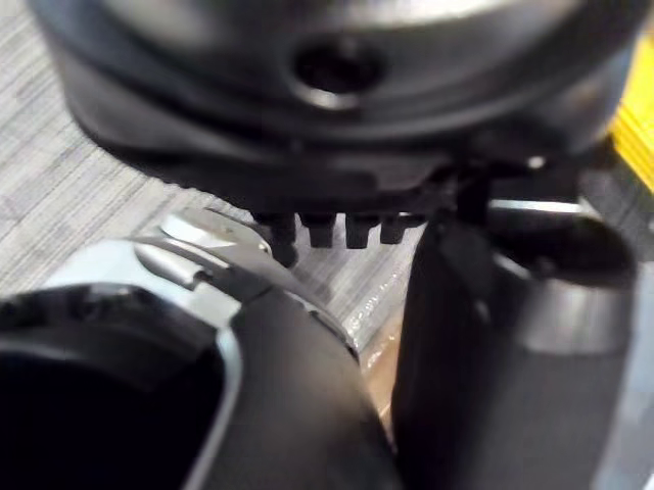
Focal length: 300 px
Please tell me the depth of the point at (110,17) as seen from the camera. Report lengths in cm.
approximately 3.8 cm
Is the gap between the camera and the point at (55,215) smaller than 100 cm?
yes
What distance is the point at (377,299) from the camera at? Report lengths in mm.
approximately 652 mm
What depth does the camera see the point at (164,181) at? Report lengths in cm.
approximately 6.3 cm
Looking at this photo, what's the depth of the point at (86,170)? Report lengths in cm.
approximately 57.0 cm
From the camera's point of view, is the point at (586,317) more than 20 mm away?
yes
